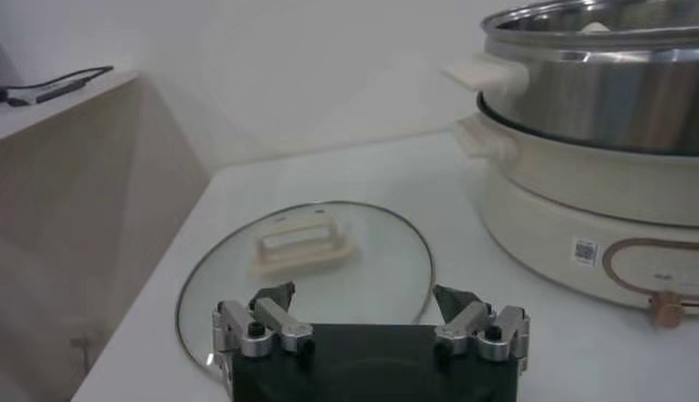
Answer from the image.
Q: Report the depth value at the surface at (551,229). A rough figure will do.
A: Around 31 cm
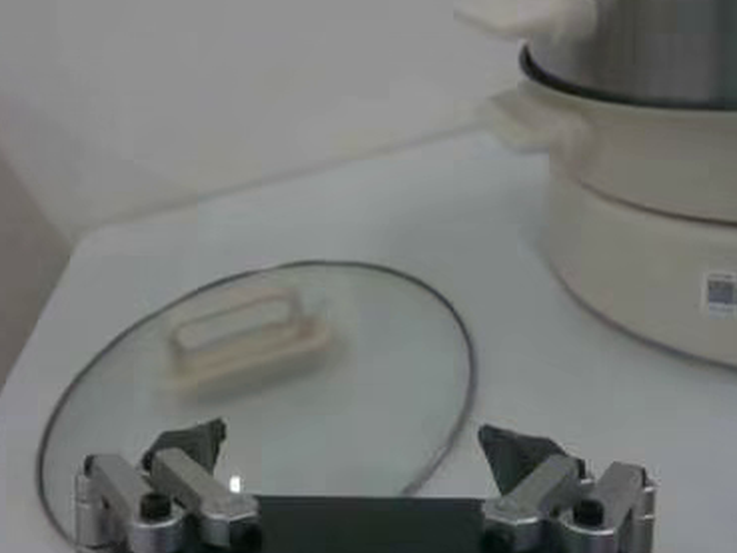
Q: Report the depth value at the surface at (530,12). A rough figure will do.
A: Around 31 cm
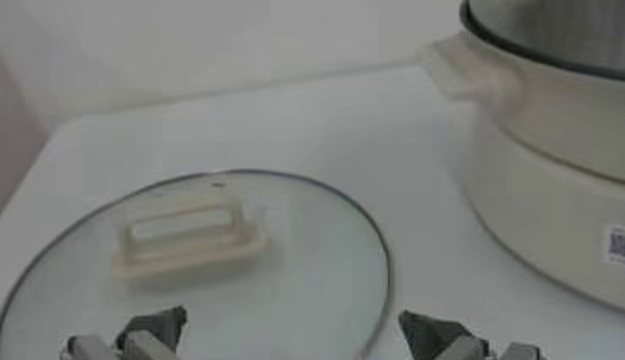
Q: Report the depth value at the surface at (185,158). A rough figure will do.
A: Around 55 cm
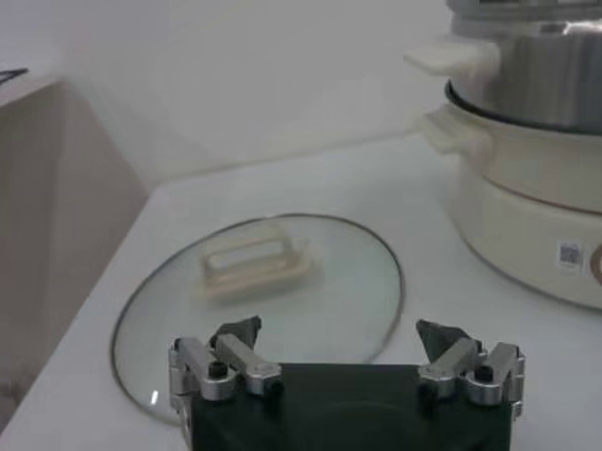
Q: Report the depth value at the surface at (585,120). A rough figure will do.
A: Around 23 cm
